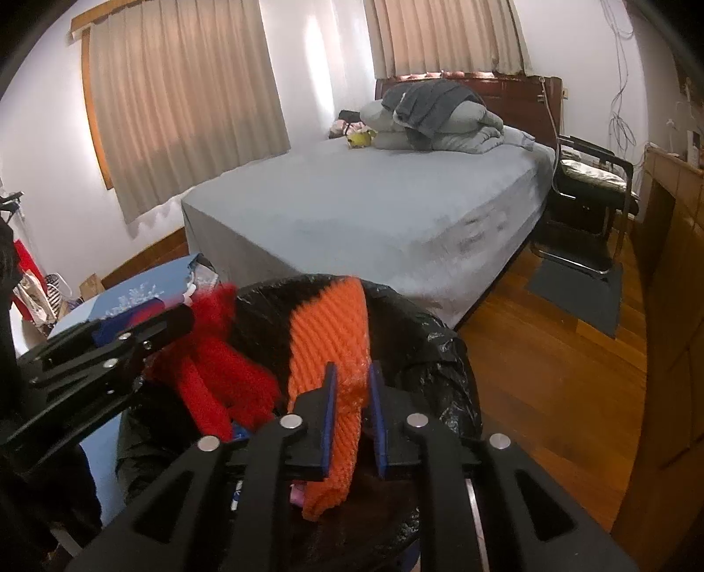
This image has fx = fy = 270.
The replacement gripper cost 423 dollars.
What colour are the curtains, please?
Beige.

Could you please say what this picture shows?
A black gripper holds an orange ribbed knitted item over a container lined with a black plastic bag in a bedroom.

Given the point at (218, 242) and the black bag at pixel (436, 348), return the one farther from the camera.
point at (218, 242)

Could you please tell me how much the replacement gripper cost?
The replacement gripper cost 423 dollars.

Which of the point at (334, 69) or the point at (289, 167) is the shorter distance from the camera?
point at (289, 167)

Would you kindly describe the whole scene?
In the foreground, black gripper jaws hold an orange knitted item above an open black plastic bag, with something red and fuzzy to the left. Behind them is a large bed with a grey cover and a pile of bedding near its wooden headboard. The room has white walls, curtains, a wooden floor and a black chair to the right of the bed.

